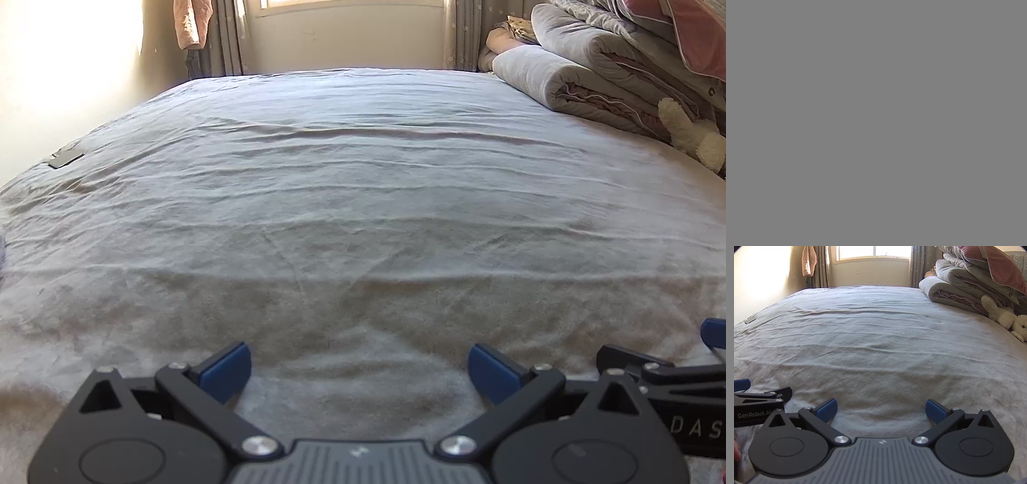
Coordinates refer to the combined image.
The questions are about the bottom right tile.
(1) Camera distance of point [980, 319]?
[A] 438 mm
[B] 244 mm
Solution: [A]
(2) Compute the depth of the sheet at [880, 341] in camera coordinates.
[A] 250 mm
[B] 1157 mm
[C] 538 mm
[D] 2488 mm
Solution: [A]
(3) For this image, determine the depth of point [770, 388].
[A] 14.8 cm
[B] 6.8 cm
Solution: [A]
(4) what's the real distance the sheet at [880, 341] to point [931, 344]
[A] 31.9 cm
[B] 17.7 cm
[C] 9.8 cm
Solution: [C]
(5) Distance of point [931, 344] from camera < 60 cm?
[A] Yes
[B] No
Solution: [A]
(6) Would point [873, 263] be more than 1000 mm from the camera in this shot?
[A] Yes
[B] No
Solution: [A]
